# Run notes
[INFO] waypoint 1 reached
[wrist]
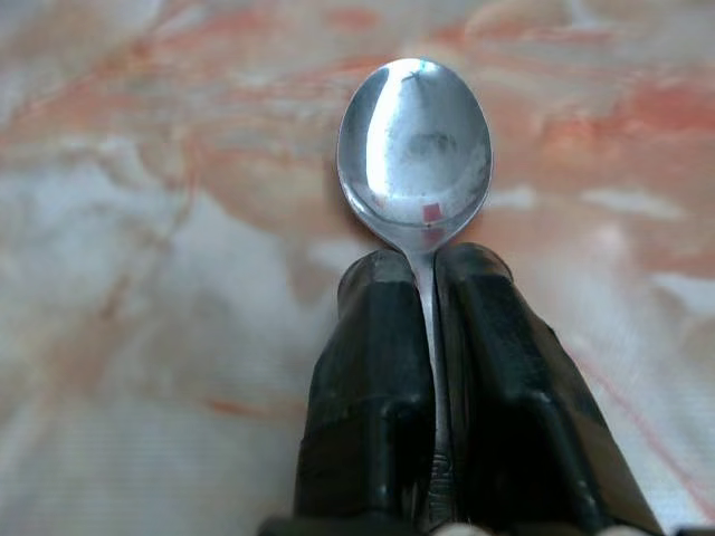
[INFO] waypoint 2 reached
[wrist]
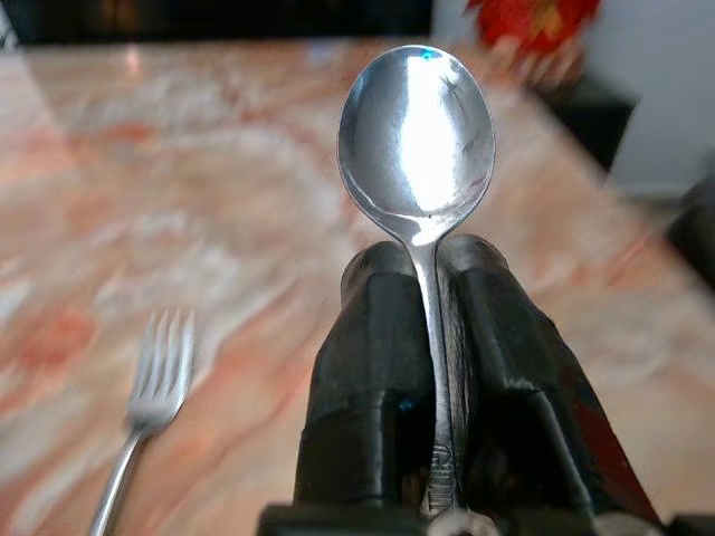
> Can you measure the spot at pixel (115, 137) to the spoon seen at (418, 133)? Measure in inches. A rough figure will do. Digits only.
17
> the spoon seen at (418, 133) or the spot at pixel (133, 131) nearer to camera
spoon seen at (418, 133)
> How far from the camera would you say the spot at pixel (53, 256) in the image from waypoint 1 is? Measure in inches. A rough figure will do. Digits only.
5
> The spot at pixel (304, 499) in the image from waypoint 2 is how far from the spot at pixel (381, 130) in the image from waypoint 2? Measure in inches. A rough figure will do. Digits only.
4
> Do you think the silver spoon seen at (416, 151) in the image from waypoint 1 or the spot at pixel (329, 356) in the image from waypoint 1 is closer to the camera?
spot at pixel (329, 356) in the image from waypoint 1
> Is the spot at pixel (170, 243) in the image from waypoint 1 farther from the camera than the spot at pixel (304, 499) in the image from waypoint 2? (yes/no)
yes
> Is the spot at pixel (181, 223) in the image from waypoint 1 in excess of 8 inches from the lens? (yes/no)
no
